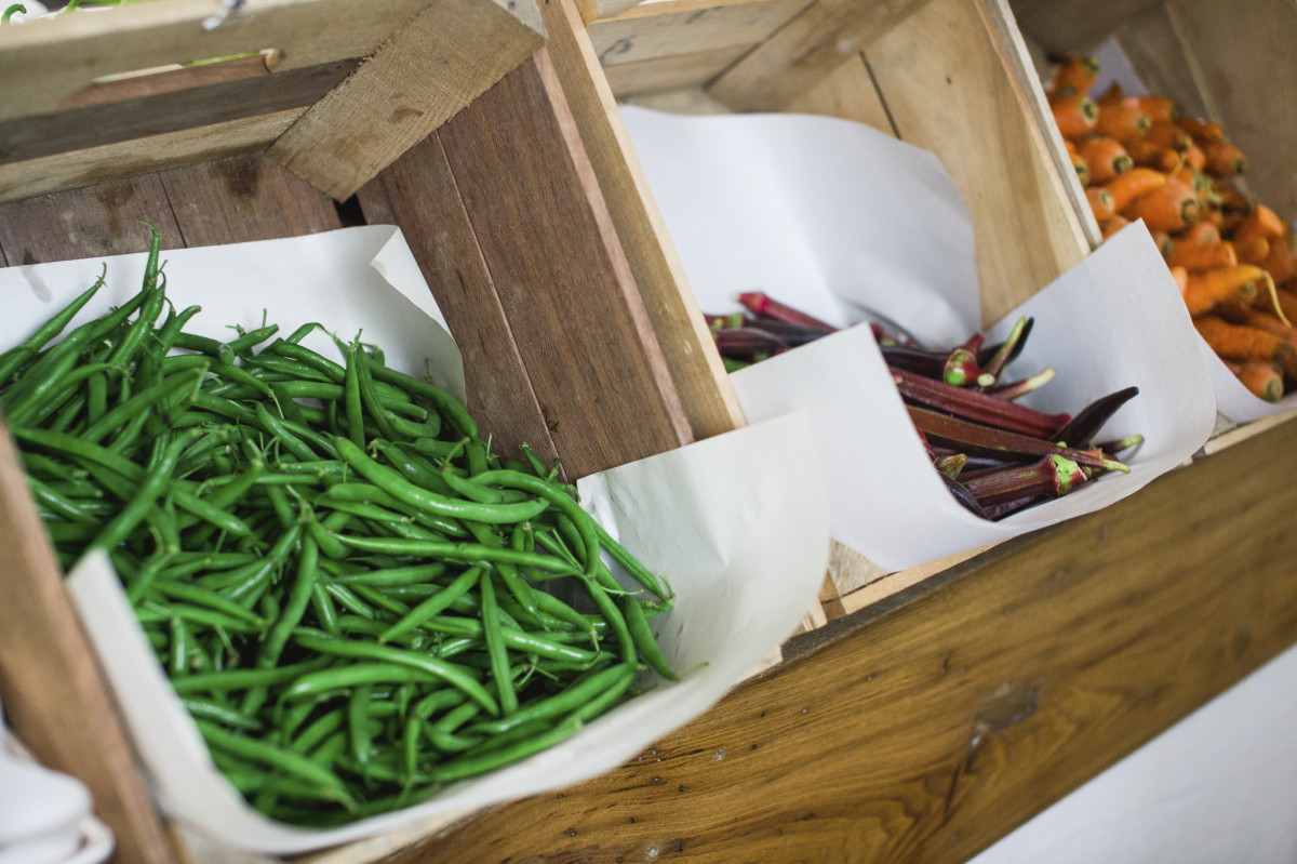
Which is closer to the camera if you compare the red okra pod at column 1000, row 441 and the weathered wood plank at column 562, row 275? weathered wood plank
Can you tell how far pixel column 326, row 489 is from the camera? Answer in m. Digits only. 0.466
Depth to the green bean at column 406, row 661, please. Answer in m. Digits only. 0.428
